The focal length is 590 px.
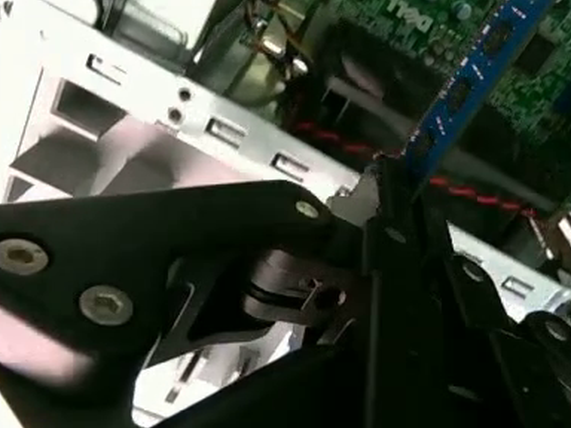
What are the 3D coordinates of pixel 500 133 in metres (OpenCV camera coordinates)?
(0.094, -0.036, 0.249)

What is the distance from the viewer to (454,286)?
0.12 meters

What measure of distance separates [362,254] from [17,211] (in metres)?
0.06

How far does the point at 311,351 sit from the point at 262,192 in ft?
0.12

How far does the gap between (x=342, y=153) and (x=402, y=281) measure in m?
0.10

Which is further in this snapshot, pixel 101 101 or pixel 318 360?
pixel 101 101

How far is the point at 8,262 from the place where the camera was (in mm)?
75

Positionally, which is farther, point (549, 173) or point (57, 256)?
point (549, 173)

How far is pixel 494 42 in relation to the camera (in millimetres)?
137

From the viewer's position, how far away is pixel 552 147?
0.30 meters

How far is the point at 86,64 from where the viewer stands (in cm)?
17.9

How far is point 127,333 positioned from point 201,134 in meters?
0.12

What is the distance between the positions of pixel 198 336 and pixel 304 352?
2.4cm

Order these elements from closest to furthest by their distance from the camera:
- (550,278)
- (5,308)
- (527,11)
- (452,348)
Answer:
(5,308) → (452,348) → (527,11) → (550,278)

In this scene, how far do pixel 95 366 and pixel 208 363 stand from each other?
0.39 meters

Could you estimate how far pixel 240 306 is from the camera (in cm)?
10.9

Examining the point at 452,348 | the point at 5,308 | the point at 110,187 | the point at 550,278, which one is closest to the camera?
the point at 5,308

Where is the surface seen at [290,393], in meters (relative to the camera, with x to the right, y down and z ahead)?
(0.001, 0.023, 0.077)

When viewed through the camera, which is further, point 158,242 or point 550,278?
point 550,278

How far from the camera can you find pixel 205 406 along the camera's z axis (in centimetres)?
7.1

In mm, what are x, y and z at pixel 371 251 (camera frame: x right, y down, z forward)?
(16, 7, 111)

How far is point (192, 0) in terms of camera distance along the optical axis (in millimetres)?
179

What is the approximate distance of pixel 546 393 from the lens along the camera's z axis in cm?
8.4
